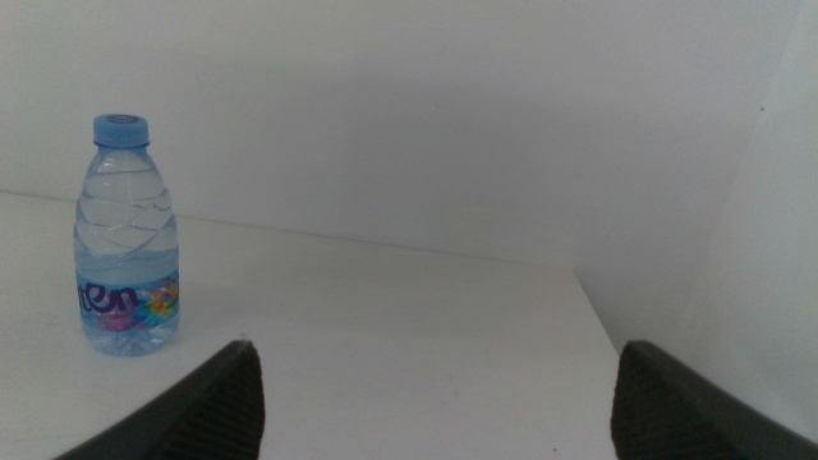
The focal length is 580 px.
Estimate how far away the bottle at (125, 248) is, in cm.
40.0
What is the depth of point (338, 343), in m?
0.47
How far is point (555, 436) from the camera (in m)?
0.41
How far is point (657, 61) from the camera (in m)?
0.58
